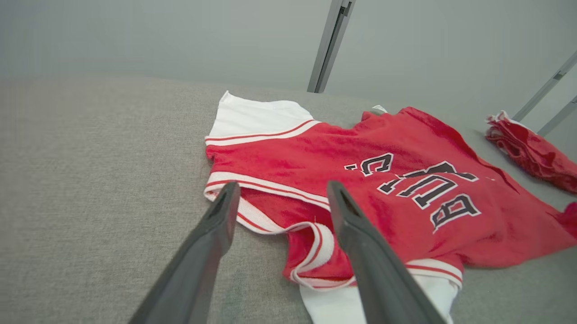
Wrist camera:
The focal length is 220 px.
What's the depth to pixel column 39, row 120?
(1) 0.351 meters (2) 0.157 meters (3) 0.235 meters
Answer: (3)
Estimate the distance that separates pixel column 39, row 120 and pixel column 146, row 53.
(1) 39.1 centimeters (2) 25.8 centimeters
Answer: (1)
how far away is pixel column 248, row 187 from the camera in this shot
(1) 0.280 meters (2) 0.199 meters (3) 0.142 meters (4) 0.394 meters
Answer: (2)
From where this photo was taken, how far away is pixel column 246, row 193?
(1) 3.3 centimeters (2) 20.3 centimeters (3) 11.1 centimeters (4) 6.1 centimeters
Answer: (2)
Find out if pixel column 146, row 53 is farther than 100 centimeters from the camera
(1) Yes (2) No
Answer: (2)
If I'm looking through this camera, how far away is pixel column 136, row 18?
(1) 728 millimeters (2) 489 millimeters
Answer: (2)
